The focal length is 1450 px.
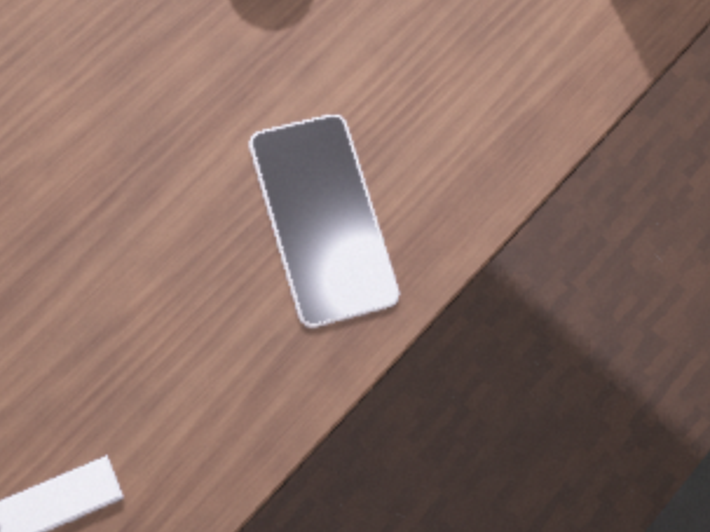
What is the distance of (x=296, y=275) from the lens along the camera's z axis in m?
1.04

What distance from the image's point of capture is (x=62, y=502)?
0.98 m

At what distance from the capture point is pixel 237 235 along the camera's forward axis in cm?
105.5

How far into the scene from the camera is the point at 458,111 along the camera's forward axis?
1.10 m

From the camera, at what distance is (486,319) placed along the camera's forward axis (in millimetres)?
2037

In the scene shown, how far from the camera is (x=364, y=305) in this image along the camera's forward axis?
3.411 feet

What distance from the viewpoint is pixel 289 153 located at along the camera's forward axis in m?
1.07

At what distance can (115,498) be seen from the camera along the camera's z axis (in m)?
0.98
